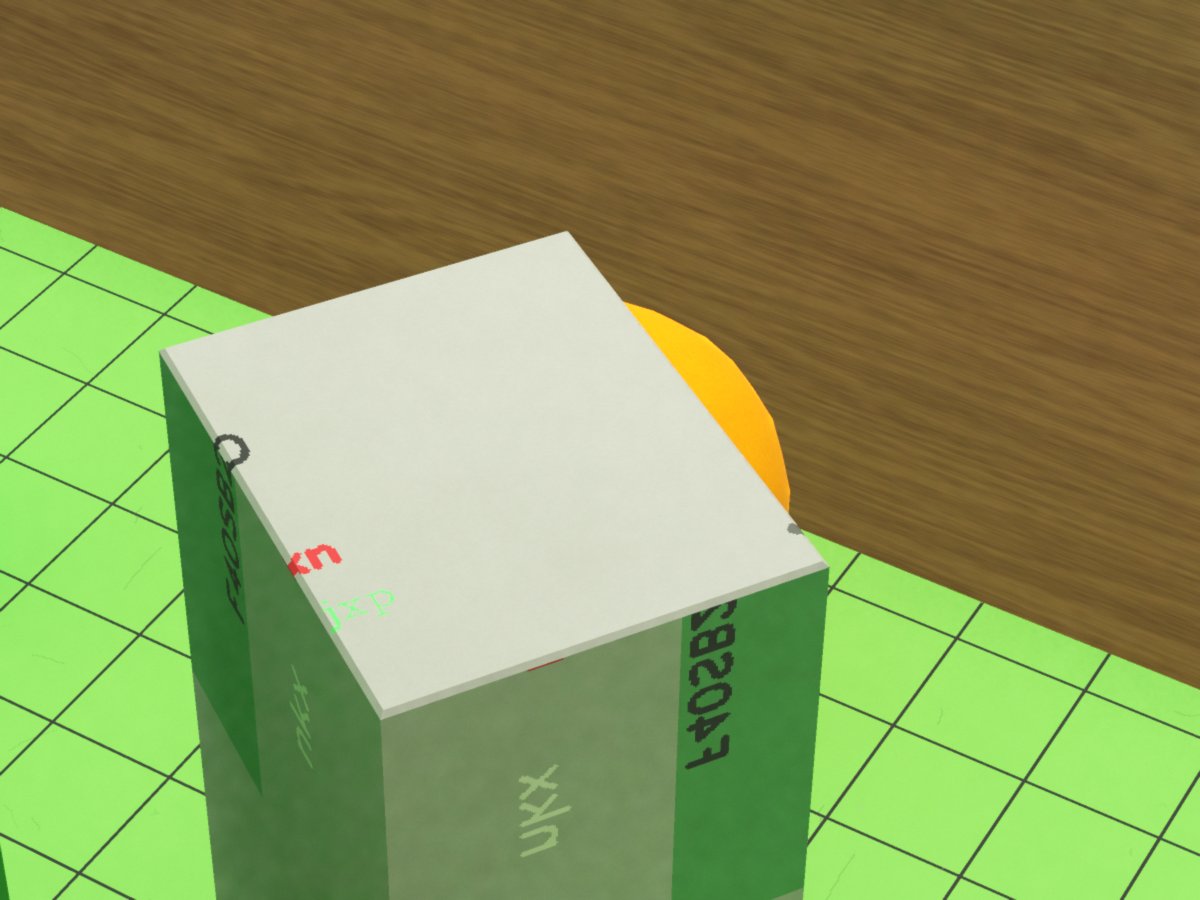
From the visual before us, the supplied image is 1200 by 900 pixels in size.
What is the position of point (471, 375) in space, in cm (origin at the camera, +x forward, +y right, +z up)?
(47.7, -1.9, 1.1)

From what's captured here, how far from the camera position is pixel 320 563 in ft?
1.466

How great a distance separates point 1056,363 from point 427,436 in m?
0.334

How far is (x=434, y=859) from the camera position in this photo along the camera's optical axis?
44.9 centimetres

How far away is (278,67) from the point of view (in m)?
0.855

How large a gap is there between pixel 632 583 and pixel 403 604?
32 mm

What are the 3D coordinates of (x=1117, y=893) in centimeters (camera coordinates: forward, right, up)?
(58.4, 9.4, -8.0)

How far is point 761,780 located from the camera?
47.2 cm

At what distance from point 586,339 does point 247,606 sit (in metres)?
0.064

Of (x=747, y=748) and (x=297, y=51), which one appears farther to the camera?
(x=297, y=51)

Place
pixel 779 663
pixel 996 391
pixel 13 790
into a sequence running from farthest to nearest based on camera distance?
pixel 996 391, pixel 13 790, pixel 779 663

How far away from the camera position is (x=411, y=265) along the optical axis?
0.873 metres

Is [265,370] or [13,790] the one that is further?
[13,790]

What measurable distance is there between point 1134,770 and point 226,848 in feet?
0.575

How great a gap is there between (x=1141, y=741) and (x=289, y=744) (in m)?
0.200

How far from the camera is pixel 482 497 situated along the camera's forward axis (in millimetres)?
457

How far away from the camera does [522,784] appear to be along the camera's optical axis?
44.8cm

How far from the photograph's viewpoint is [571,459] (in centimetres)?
46.4

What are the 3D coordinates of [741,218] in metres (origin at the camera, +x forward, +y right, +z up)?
(0.799, 0.035, 0.057)

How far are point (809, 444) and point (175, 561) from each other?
23.4 cm

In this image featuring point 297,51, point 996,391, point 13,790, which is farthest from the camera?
point 297,51

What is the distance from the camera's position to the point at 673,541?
0.451 m
